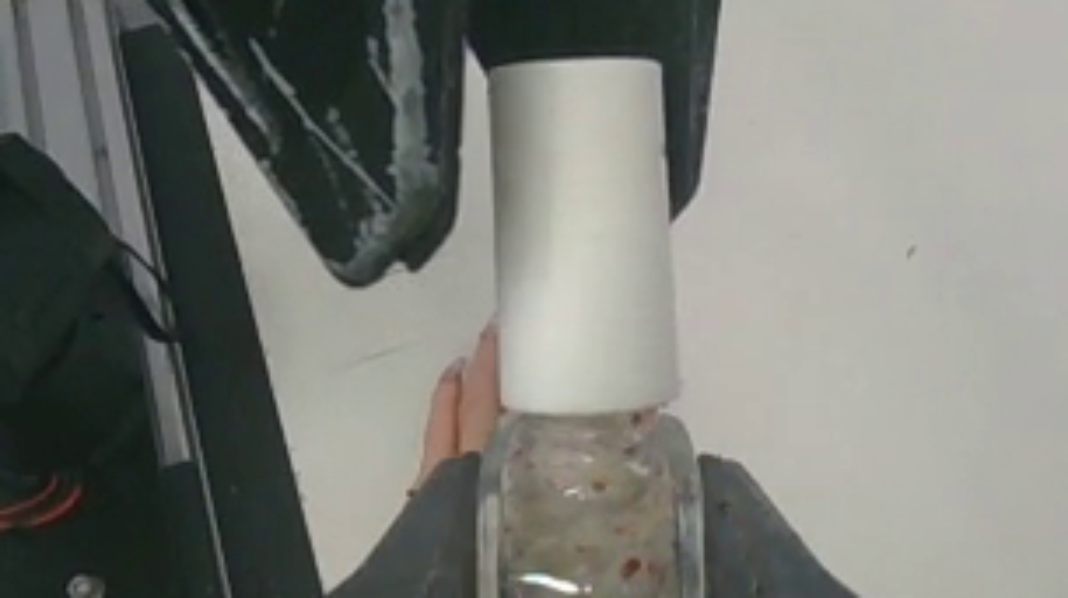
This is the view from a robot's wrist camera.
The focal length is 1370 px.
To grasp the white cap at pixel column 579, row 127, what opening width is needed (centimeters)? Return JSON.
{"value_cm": 1.5}
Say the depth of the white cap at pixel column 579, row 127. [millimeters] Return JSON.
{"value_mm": 118}
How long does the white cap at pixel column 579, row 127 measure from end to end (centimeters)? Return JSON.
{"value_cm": 3.1}
